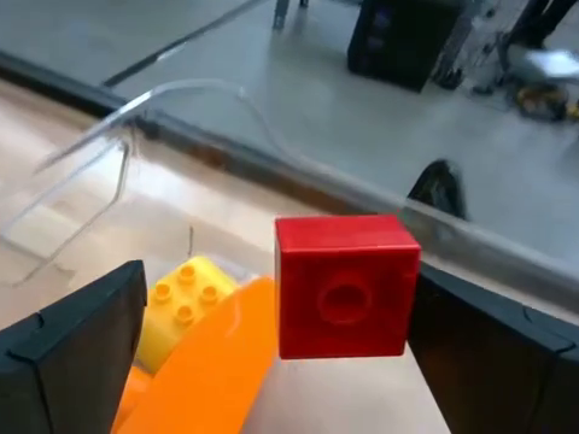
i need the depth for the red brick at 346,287 86mm
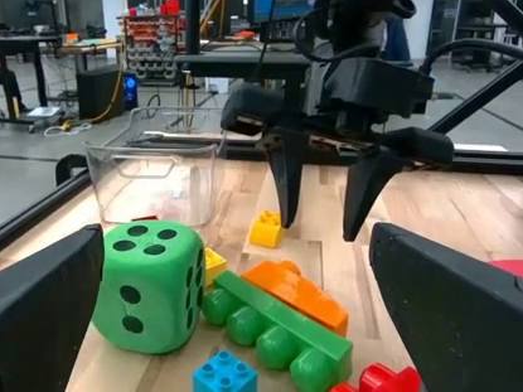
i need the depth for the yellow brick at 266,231 474mm
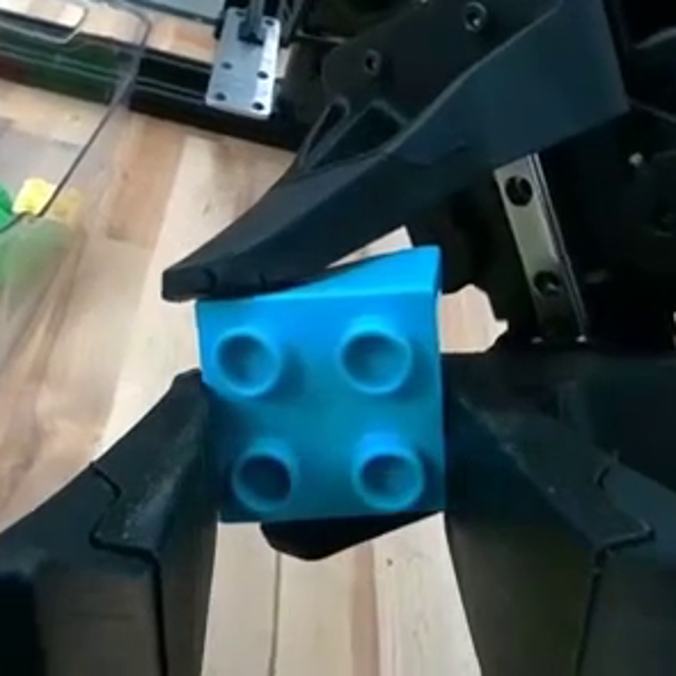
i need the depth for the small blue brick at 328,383 94mm
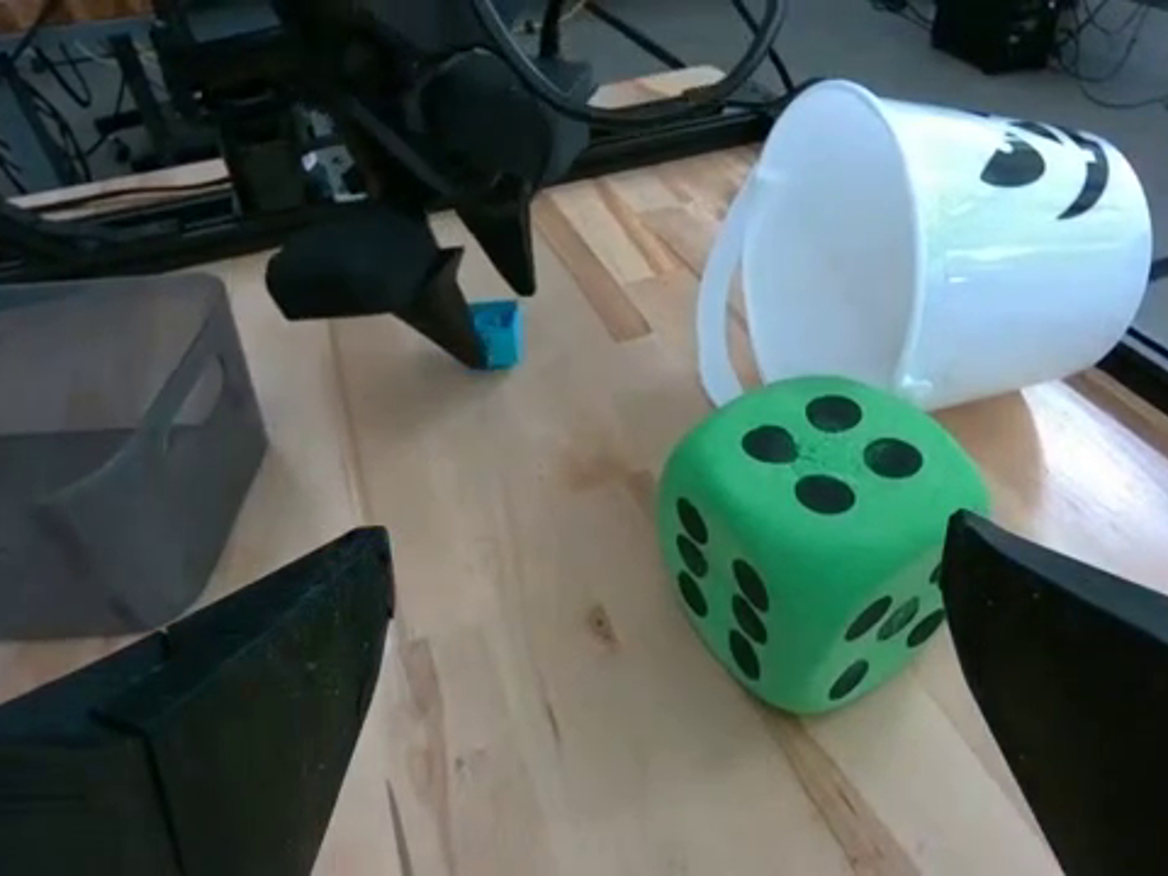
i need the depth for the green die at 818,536 215mm
